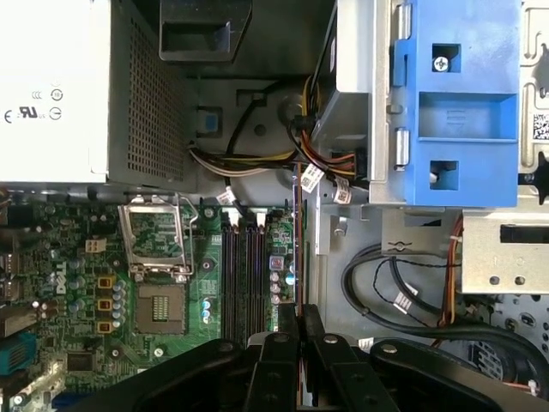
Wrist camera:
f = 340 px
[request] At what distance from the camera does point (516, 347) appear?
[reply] The depth is 9.0 in.
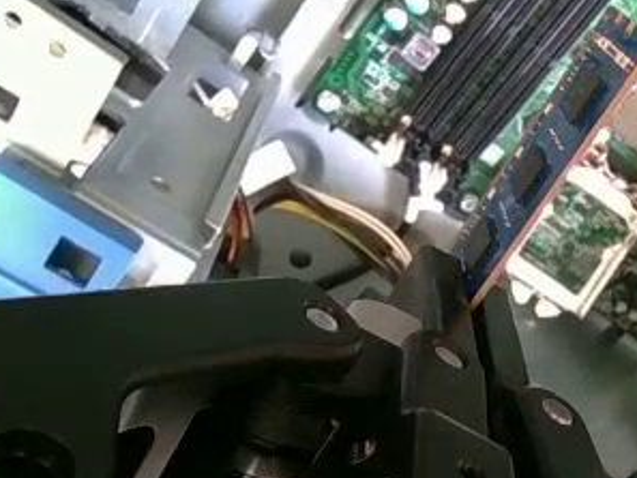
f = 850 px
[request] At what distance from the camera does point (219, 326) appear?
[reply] The depth is 3.9 in.
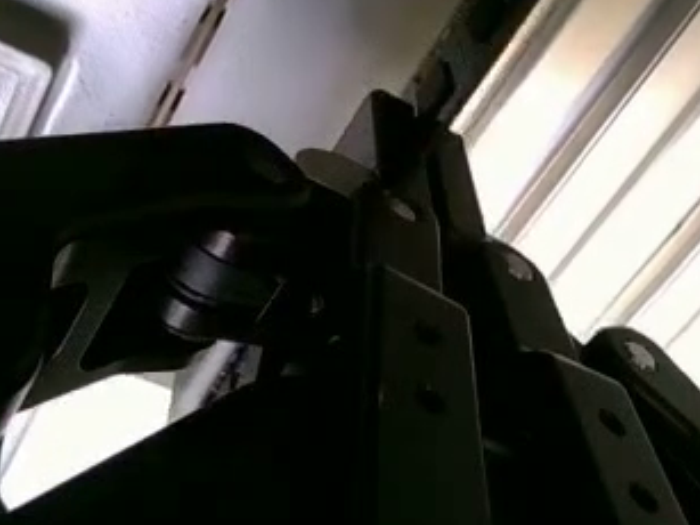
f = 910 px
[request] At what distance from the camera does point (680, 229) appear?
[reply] The depth is 8.1 in.
